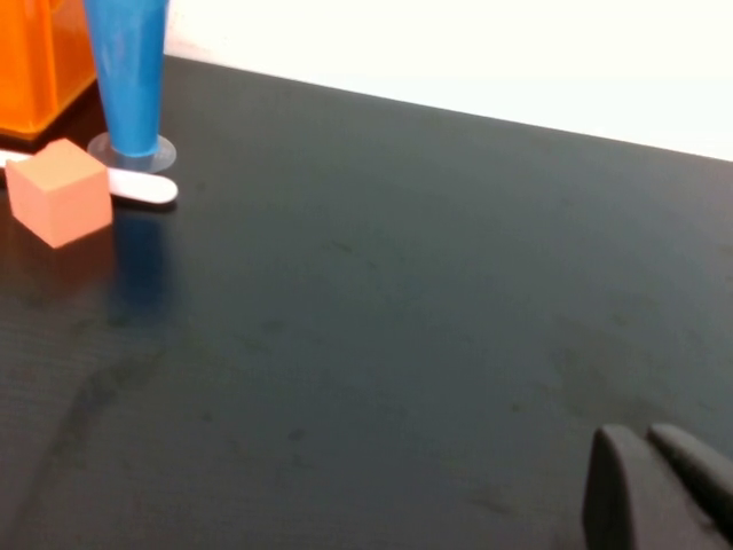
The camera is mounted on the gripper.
the point at (719, 83) distance to camera: 41.8 centimeters
measured depth of the orange cube at (61, 190): 25.6 centimeters
the point at (260, 136) depth (from camera): 35.4 centimeters
distance between the point at (164, 399) and the orange cube at (61, 190): 8.9 centimeters
depth offset the point at (589, 68) relative to the point at (118, 316): 15.8 centimeters
the point at (140, 314) distance from lens: 25.5 centimeters
the point at (164, 399) camera distance: 23.2 centimeters
